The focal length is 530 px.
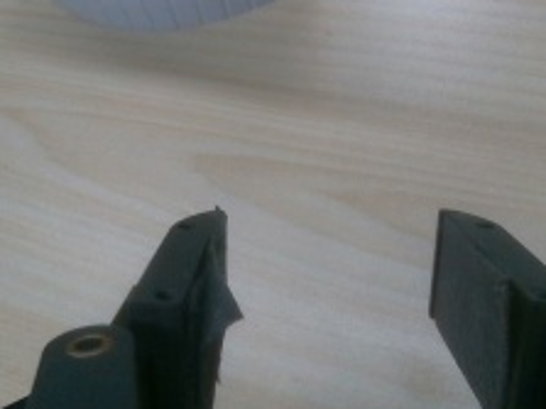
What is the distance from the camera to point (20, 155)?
198 millimetres

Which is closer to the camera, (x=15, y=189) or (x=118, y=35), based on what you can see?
(x=15, y=189)

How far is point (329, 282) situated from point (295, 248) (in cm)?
1.5

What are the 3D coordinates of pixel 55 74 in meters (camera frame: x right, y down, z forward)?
(-0.087, -0.052, 0.215)

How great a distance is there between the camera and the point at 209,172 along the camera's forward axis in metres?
0.18

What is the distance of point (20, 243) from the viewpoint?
0.18 metres

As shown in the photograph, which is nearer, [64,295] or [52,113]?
[64,295]

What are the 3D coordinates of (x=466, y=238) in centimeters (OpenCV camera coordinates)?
(3.3, 0.6, 9.0)

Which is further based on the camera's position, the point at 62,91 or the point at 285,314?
the point at 62,91

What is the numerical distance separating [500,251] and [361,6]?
14.6 centimetres

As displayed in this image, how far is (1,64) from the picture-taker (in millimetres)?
224

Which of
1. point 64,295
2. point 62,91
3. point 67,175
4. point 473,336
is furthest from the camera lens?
point 62,91

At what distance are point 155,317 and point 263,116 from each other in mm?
125

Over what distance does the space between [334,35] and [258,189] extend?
0.07m

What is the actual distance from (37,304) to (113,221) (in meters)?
0.04

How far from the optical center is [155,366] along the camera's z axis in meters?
0.07

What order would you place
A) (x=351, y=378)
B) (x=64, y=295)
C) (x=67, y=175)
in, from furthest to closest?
(x=67, y=175)
(x=64, y=295)
(x=351, y=378)

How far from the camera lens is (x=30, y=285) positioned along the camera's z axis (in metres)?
0.17

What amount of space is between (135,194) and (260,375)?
7.5 cm

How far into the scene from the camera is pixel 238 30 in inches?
8.25

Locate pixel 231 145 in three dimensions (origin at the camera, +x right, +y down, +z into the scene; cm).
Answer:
(-1.4, -2.0, 18.3)

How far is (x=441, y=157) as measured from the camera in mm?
166

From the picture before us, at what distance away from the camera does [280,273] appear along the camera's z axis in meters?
0.16
